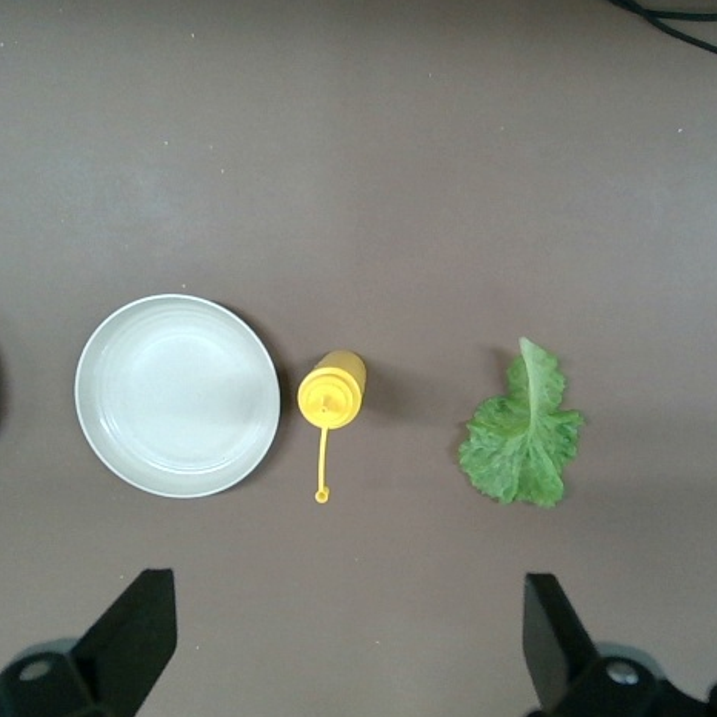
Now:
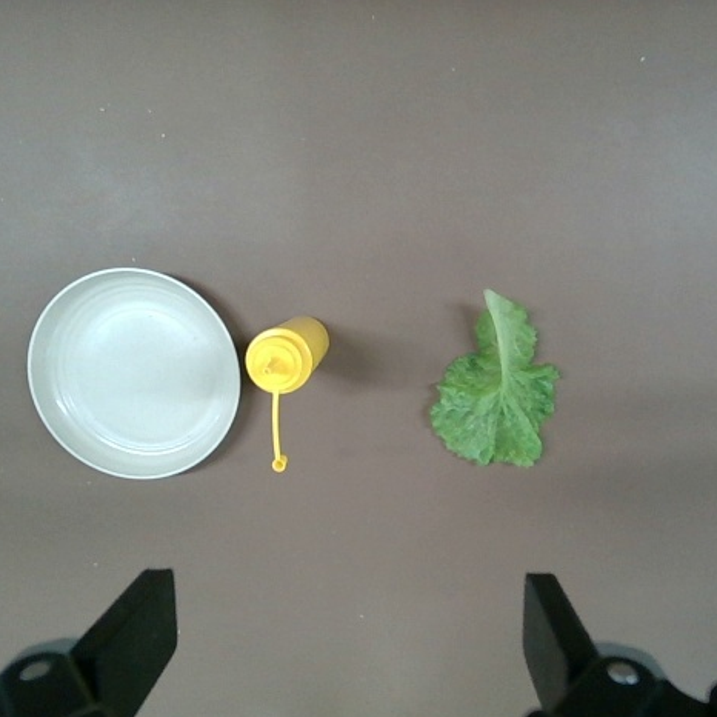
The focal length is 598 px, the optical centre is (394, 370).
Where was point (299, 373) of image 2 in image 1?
[349, 411]
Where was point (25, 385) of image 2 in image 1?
[71, 401]
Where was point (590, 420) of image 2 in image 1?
[609, 465]
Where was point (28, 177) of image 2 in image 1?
[89, 202]
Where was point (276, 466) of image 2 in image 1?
[318, 497]
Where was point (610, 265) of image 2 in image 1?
[637, 320]
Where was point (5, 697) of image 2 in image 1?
on the gripper
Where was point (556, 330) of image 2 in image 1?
[583, 377]
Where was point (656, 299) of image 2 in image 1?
[679, 354]
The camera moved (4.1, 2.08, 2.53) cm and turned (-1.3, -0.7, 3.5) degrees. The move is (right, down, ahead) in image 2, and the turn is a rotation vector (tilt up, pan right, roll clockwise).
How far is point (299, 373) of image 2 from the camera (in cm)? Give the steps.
Same point in image 1: (349, 411)
Lens distortion: small
With the camera's turn undone = (349, 411) rotated by (1.3, 0.7, -3.5) degrees = (359, 400)
Shift in x = 359 − 299 = 60 px
Pixels from centre = 359 − 394 = -35 px
Depth = (focal length × move right − pixels from centre × move ahead) ÷ shift = (598 × 4.1 − (-35) × 2.53) ÷ 60 = (2451.8 − (-88.55)) ÷ 60 = 2540.35 ÷ 60 = 42.3 cm
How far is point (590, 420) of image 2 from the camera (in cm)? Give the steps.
Same point in image 1: (609, 465)
Lens distortion: small
With the camera's turn undone = (609, 465) rotated by (1.3, 0.7, -3.5) degrees = (622, 438)
Shift in x = 622 − 590 = 32 px
Pixels from centre = 622 − 394 = 228 px
Depth = (focal length × move right − pixels from centre × move ahead) ÷ shift = (598 × 4.1 − 228 × 2.53) ÷ 32 = (2451.8 − 576.84) ÷ 32 = 1874.96 ÷ 32 = 58.6 cm
